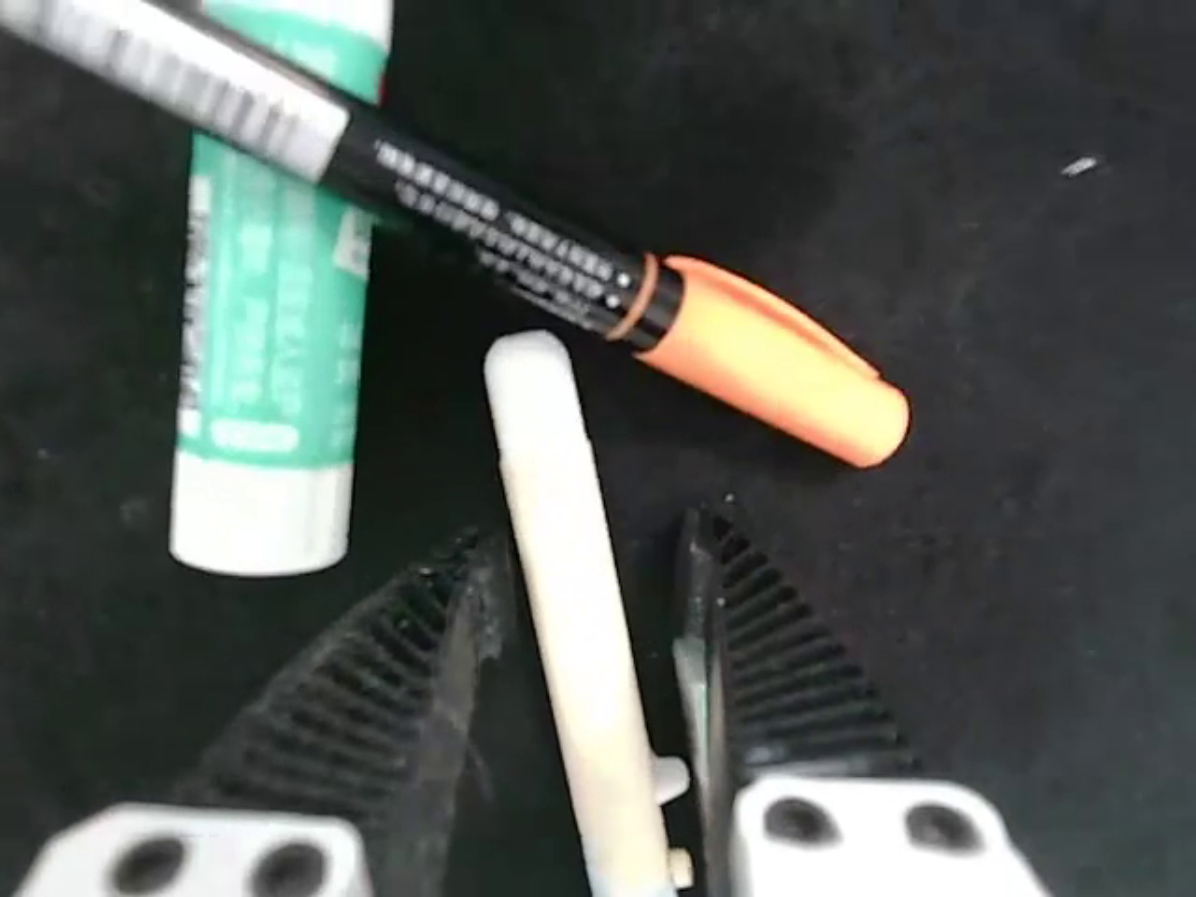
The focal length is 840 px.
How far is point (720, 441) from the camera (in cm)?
12.8
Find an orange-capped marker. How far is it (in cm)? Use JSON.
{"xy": [563, 245], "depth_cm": 9.8}
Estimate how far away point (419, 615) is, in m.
0.11
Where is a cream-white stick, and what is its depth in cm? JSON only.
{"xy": [552, 440], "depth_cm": 11.6}
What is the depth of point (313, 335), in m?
0.10
